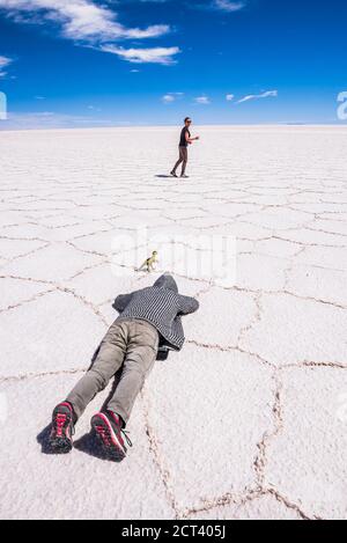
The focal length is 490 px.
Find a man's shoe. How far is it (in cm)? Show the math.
Location: (110, 434)
Edge pixels: (101, 412), (122, 459)
Size in the image = √((122 − 101)² + (459 − 412)²) = 51 px
Real size ≈ 26.4 cm
Depth = focal length × real size ÷ size in the image = 490 × 26.4 ÷ 51 = 253.6 cm
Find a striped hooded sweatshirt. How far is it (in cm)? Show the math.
Location: (159, 309)
Edge pixels: (119, 295), (181, 321)
Size in the image = √((181 − 119)² + (321 − 295)²) = 67 px
Real size ≈ 47.6 cm
Depth = focal length × real size ÷ size in the image = 490 × 47.6 ÷ 67 = 348.1 cm
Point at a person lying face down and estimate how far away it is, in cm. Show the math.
Location: (133, 359)
Edge pixels: (68, 452), (175, 283)
Size in the image = √((175 − 68)² + (452 − 283)²) = 200 px
Real size ≈ 127.7 cm
Depth = focal length × real size ÷ size in the image = 490 × 127.7 ÷ 200 = 312.9 cm
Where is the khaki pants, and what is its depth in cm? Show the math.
Location: (113, 357)
Edge pixels: (78, 417), (148, 323)
Size in the image = √((148 − 78)² + (417 − 323)²) = 117 px
Real size ≈ 72.7 cm
Depth = focal length × real size ÷ size in the image = 490 × 72.7 ÷ 117 = 304.5 cm
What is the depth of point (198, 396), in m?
2.99
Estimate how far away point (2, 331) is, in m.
3.68
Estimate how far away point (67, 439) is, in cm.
258.5
